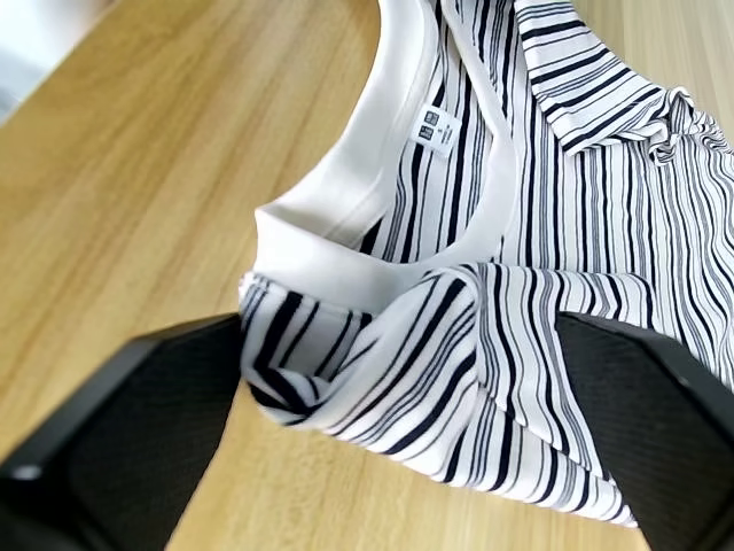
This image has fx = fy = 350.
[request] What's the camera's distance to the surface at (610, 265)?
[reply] approx. 20 cm
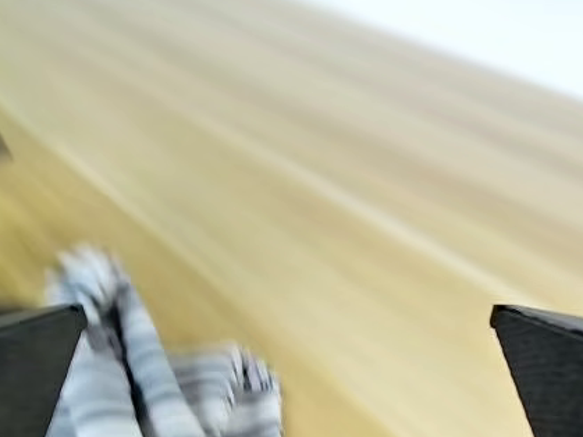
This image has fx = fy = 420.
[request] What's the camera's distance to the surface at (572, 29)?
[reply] approx. 53 cm
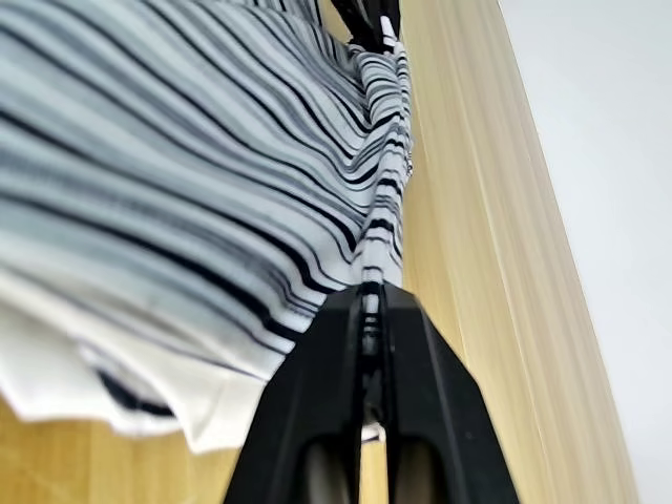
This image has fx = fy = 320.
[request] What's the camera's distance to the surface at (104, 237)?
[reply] approx. 12 cm
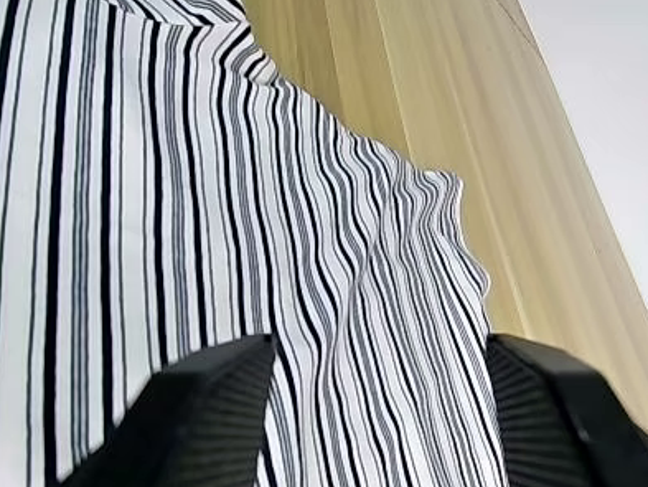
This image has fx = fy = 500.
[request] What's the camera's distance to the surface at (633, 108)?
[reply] approx. 72 cm
